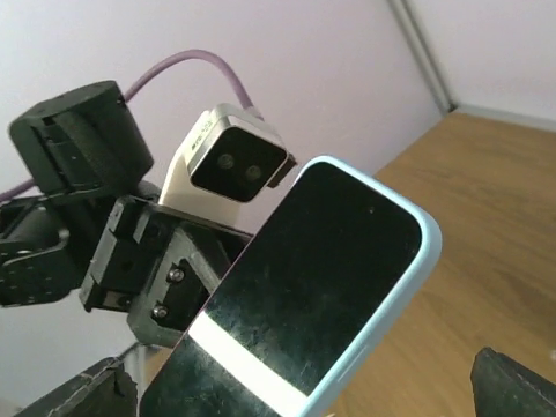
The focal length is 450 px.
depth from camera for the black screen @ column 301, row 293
171 millimetres
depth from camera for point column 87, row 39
654 millimetres
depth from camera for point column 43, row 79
655 millimetres
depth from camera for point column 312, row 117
785 millimetres
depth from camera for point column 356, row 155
830 millimetres
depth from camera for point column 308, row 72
759 millimetres
